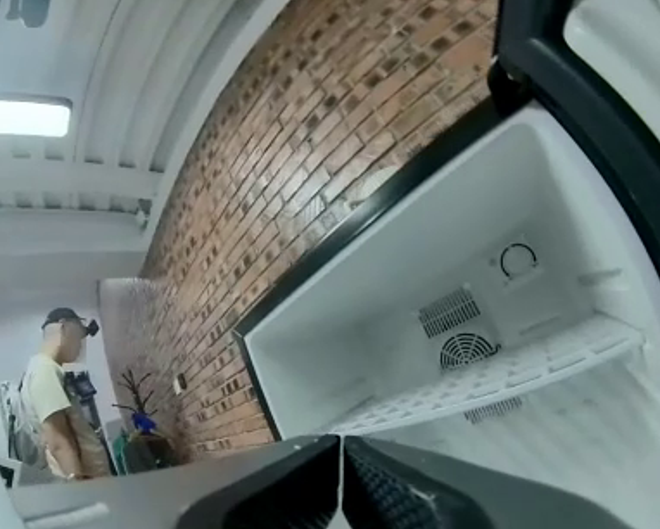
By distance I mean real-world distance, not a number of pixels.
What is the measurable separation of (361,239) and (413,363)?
271mm

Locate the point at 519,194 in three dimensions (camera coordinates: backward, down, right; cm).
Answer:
(-20.0, -6.7, 16.4)

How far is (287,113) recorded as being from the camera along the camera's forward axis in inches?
32.35

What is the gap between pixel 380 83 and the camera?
2.000 ft

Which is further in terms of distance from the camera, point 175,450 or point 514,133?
point 175,450

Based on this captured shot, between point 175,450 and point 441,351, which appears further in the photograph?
point 175,450

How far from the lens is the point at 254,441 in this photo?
0.91 metres

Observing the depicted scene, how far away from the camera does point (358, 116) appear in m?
0.65

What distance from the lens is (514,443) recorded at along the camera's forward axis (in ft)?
0.88

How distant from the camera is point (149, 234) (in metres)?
1.78

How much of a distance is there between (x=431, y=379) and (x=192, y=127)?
5.395 feet

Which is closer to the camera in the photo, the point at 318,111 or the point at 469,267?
the point at 469,267

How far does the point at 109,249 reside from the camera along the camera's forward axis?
1.67 meters

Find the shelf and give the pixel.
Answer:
(517, 379)

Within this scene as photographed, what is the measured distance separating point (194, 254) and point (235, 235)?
0.40 metres

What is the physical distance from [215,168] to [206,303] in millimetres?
604

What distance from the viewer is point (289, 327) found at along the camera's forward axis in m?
0.33

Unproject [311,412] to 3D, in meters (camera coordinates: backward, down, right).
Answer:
(-0.320, 0.200, -0.027)
